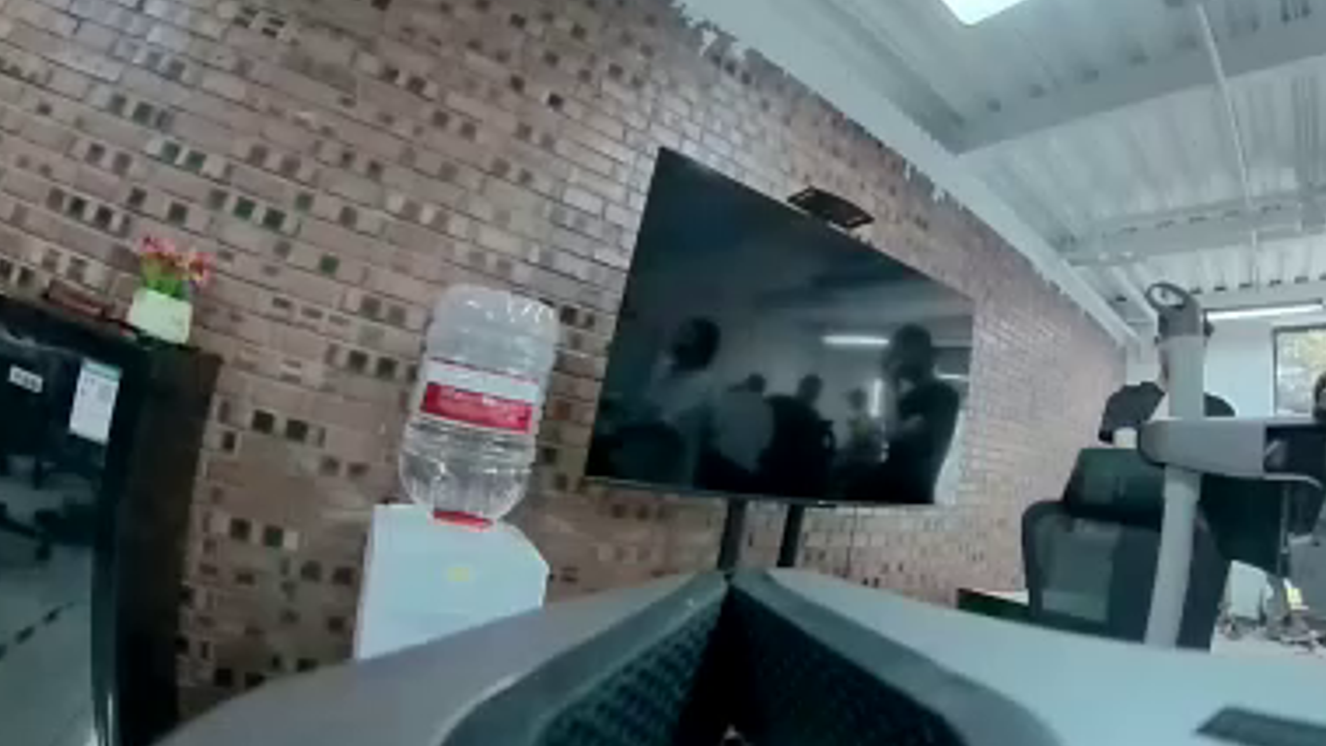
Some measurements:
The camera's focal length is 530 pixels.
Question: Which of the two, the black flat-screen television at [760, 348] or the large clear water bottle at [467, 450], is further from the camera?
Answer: The black flat-screen television is deeper.

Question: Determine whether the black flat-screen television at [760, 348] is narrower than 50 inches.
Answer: Yes

